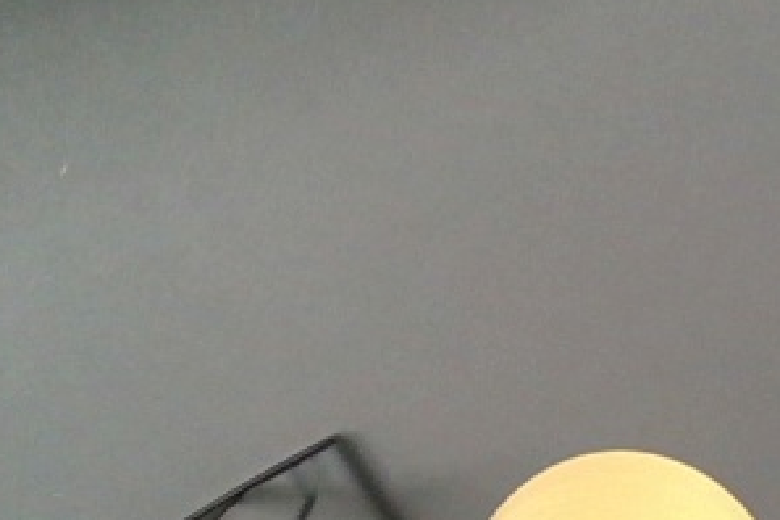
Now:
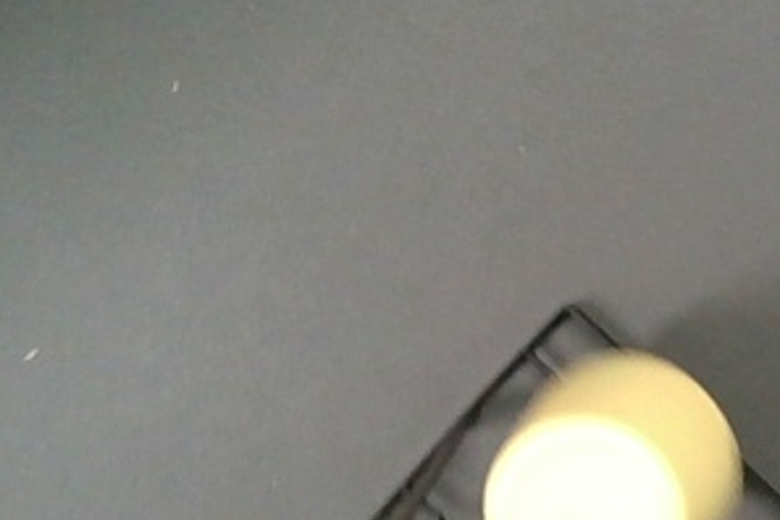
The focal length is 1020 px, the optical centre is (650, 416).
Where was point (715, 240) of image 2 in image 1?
[472, 423]
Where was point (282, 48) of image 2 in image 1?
[166, 170]
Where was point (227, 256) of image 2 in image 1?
[72, 312]
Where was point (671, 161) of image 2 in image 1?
[454, 354]
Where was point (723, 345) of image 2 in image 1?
[456, 503]
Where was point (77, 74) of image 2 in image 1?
out of view
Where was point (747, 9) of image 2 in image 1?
[545, 262]
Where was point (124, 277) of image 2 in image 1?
out of view
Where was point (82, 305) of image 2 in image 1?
out of view
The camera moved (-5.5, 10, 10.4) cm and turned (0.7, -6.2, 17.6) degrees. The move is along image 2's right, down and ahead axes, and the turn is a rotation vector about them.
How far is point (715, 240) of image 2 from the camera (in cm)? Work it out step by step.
Match in image 1: (472, 423)
Lens distortion: small
With the camera's turn undone = (472, 423) rotated by (-0.7, 6.2, -17.6) degrees = (594, 471)
Shift in y = 471 − 240 = 231 px
Pixels from centre = 471 − 416 = 55 px
Depth = (focal length × move down − pixels from centre × move ahead) ÷ shift = (1020 × 10 − 55 × 10.4) ÷ 231 = (10200 − 572) ÷ 231 = 9628 ÷ 231 = 41.7 cm
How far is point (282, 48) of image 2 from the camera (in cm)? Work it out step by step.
Match in image 1: (166, 170)
Lens distortion: small
With the camera's turn undone = (166, 170) rotated by (-0.7, 6.2, -17.6) degrees = (248, 328)
Shift in y = 328 − 48 = 280 px
Pixels from centre = 328 − 416 = -88 px
Depth = (focal length × move down − pixels from centre × move ahead) ÷ shift = (1020 × 10 − (-88) × 10.4) ÷ 280 = (10200 − (-915.2)) ÷ 280 = 11115.2 ÷ 280 = 39.7 cm
